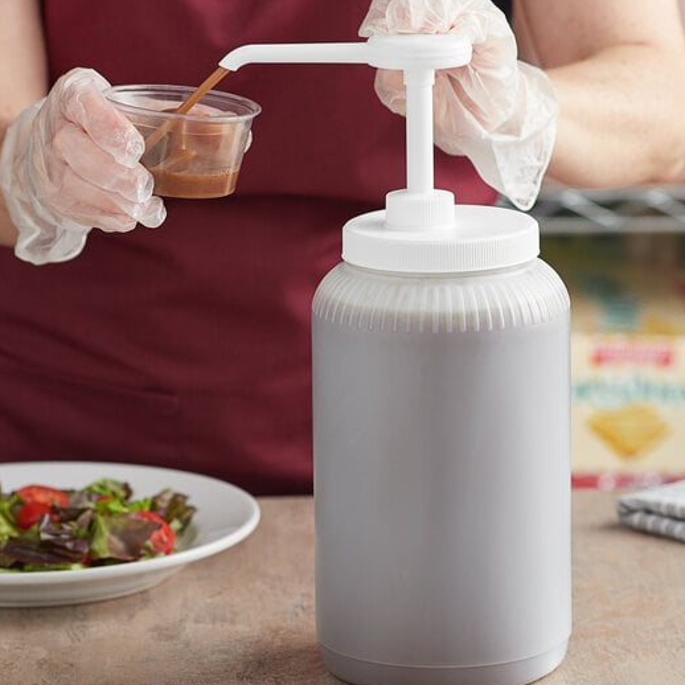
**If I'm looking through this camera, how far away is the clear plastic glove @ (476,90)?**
Around 1.35 meters.

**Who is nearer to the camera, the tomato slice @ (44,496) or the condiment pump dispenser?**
The condiment pump dispenser.

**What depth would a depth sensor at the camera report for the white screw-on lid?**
Around 1.15 meters.

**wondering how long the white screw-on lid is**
Around 0.11 meters.

